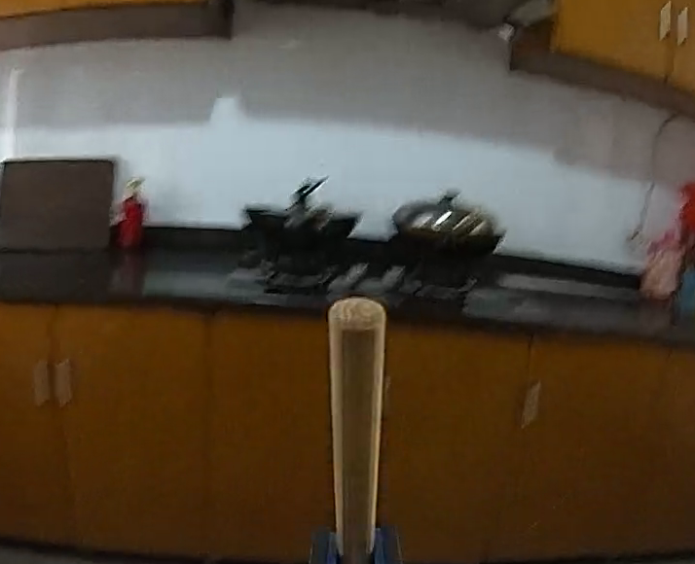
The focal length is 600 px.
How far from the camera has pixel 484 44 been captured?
6.037 ft

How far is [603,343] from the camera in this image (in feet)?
4.660

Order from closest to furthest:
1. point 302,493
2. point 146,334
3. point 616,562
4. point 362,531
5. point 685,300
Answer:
point 362,531 < point 146,334 < point 302,493 < point 616,562 < point 685,300

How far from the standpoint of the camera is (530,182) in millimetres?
1917

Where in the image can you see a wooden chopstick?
(355,434)

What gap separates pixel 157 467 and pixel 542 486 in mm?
1006

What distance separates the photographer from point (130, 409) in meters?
1.336

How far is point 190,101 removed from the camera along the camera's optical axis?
179.2 centimetres

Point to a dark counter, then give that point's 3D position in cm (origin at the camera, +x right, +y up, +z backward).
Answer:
[183, 273], at (-41.6, 2.9, -149.5)

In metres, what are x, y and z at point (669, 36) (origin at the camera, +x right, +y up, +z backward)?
(0.936, 0.779, -1.509)

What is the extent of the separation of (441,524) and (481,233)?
0.774 meters

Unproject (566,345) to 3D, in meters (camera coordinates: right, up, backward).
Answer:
(0.542, -0.145, -1.412)

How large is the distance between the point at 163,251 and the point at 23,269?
0.436 metres

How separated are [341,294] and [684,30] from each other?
132.0 centimetres

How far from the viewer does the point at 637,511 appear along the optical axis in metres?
1.524

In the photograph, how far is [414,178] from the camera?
1.885 metres

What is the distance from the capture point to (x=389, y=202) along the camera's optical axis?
6.197ft

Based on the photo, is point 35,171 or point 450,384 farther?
point 35,171

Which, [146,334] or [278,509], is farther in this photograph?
[278,509]
